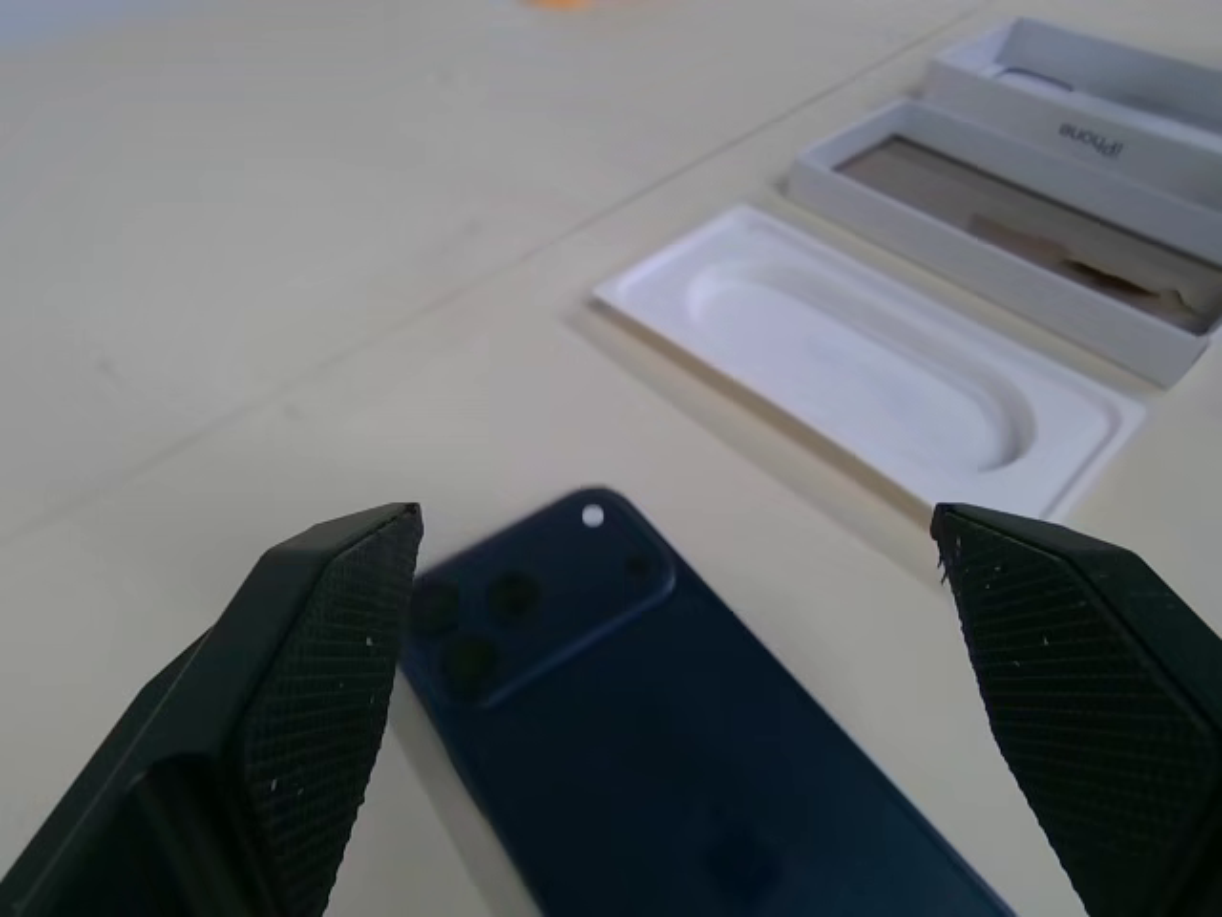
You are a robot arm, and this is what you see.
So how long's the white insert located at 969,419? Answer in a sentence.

I make the white insert located at 969,419 about 173 millimetres.

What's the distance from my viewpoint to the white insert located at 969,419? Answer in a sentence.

It's about 251 millimetres away.

